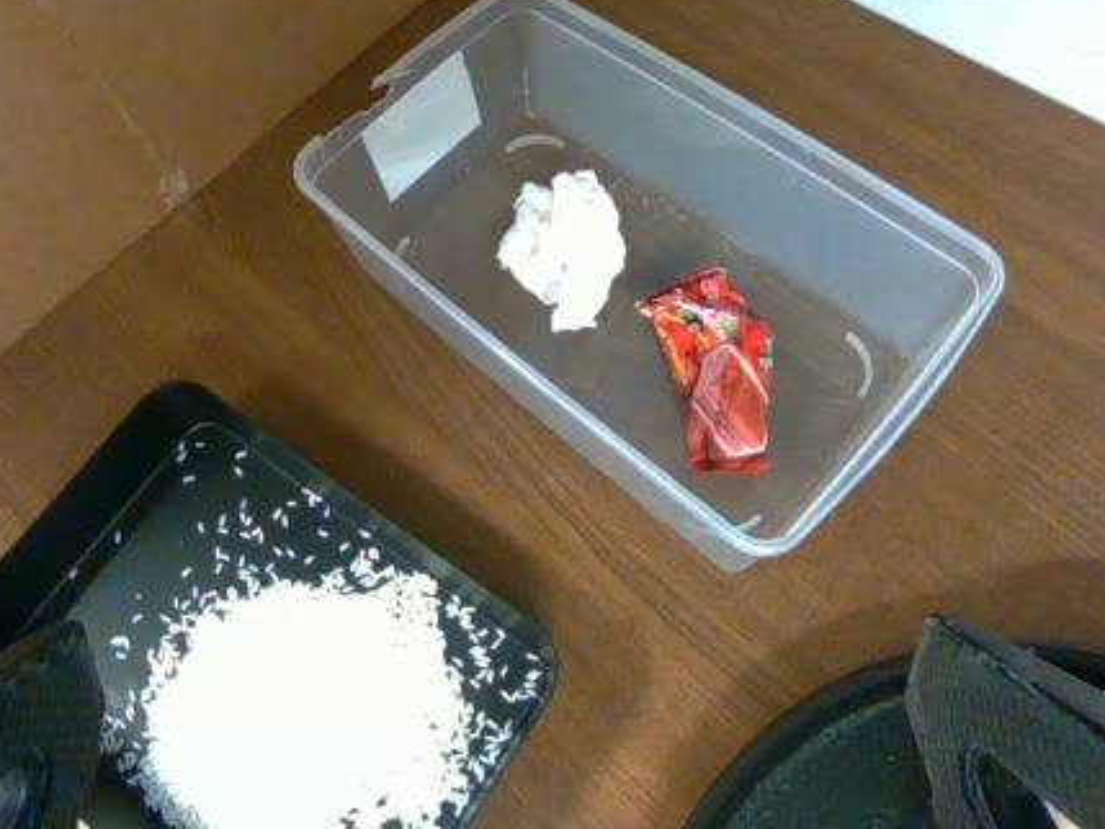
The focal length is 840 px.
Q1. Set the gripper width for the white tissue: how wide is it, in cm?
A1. 7.0 cm.

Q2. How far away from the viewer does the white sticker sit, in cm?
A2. 50.7 cm.

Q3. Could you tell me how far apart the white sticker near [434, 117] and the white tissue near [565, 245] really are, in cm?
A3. 11.5 cm.

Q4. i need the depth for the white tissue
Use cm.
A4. 48.4 cm.

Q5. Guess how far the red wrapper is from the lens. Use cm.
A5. 44.1 cm.

